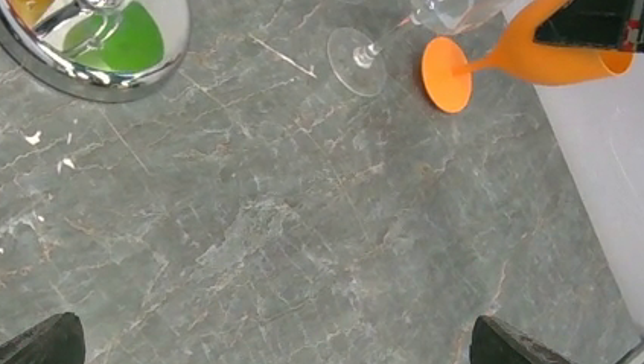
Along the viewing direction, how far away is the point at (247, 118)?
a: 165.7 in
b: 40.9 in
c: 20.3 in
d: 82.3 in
c: 20.3 in
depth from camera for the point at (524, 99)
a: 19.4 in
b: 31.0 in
b: 31.0 in
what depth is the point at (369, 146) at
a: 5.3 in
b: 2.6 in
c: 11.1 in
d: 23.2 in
d: 23.2 in
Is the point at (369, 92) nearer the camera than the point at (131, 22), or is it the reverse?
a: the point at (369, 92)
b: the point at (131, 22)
b: the point at (131, 22)
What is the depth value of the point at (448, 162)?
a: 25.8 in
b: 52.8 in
a: 25.8 in
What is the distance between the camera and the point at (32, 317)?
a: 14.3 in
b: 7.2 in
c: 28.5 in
a: 14.3 in
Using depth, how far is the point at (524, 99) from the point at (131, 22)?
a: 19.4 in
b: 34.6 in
a: 19.4 in
